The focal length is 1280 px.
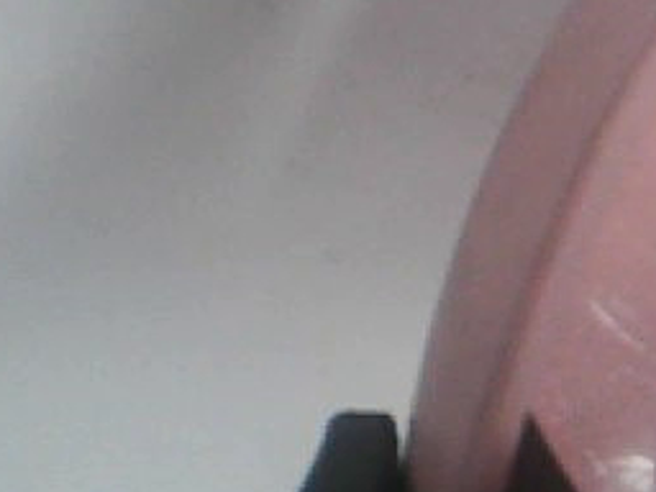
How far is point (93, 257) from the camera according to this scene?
191 mm

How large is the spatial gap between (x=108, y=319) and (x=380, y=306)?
0.150 ft

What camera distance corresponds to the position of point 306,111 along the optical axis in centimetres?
19.8

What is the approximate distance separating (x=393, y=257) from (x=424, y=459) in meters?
0.110

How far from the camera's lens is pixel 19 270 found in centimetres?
18.8

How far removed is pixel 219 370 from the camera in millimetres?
206

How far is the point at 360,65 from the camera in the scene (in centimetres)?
19.8

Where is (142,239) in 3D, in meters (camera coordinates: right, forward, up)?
(-0.028, 0.194, 0.001)

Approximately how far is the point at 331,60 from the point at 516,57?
34 millimetres

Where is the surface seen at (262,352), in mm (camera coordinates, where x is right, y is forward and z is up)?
(-10, 208, -17)

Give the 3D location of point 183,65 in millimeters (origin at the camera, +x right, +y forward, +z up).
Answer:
(-21, 187, 26)

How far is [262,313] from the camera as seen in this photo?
0.206 meters

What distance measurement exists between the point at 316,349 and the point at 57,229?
4.8 centimetres

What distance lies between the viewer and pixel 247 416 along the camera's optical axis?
0.211 metres

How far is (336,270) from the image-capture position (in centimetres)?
20.9

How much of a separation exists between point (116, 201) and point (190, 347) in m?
0.027

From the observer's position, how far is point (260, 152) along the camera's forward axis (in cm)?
19.7
